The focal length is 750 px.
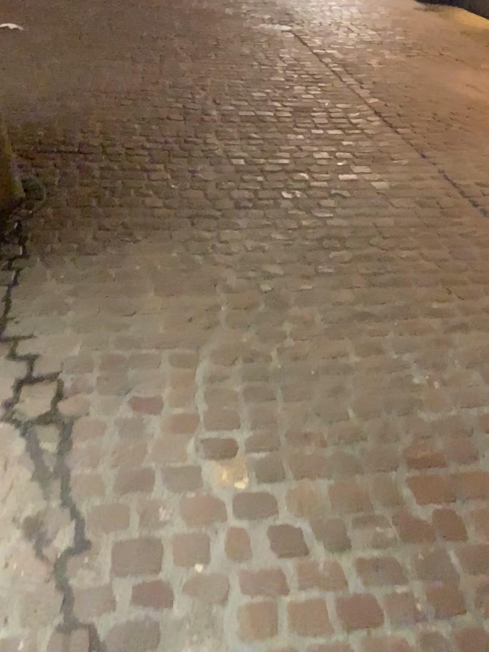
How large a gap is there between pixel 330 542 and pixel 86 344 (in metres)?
0.98

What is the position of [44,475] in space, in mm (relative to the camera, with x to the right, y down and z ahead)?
(-467, 349, 1762)

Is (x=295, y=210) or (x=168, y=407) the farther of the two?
(x=295, y=210)

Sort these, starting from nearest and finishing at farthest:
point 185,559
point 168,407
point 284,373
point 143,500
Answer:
1. point 185,559
2. point 143,500
3. point 168,407
4. point 284,373

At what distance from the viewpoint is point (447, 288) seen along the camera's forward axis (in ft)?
8.75

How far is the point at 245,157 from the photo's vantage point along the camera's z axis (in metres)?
3.71

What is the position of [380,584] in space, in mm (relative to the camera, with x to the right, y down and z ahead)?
(278, 531, 1537)

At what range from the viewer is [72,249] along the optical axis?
2765 mm

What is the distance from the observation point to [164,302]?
248 centimetres

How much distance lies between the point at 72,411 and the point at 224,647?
2.62 ft

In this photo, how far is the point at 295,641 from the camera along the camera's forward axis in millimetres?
1417

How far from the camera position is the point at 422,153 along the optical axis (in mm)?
3933

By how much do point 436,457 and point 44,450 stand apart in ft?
3.19

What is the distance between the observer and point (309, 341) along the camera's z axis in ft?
7.59

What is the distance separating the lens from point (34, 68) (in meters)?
4.91

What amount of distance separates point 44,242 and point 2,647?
1.71 m

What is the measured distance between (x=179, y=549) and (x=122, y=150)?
8.25 feet

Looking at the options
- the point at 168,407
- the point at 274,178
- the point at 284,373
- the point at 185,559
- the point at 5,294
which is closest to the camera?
the point at 185,559

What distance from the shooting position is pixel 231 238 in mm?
2926

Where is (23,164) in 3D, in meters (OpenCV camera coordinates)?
(-1.01, -0.74, 3.42)

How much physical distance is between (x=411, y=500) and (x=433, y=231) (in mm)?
1613

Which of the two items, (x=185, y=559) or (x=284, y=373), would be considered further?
(x=284, y=373)

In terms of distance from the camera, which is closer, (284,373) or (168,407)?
(168,407)
